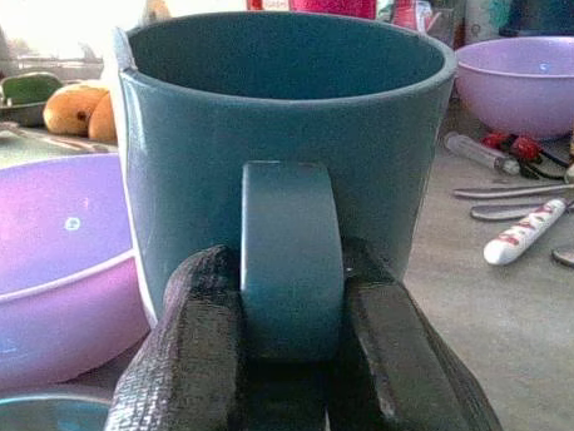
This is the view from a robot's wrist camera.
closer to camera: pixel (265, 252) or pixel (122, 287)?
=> Of pixel (265, 252) and pixel (122, 287), the shallower in depth is pixel (265, 252).
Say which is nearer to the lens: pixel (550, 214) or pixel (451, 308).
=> Of pixel (550, 214) and pixel (451, 308), the camera is closer to pixel (451, 308).
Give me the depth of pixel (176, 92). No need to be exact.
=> Relative to the camera, pixel (176, 92) sits at a depth of 3 inches.
